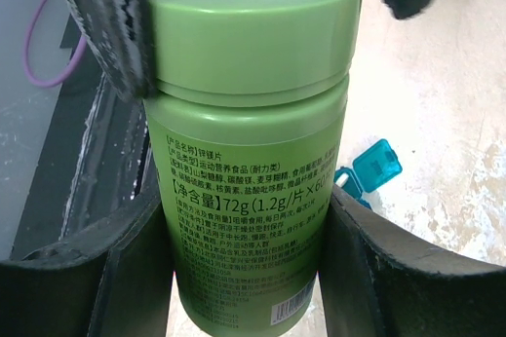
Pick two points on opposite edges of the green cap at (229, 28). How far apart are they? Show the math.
Physical size ≈ 3.8 cm
Opposite edges: (155, 28), (357, 28)
Apparent size = 357 - 155 = 202 px
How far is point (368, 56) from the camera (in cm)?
35.7
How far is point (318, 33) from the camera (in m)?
0.066
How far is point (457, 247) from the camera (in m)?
0.282
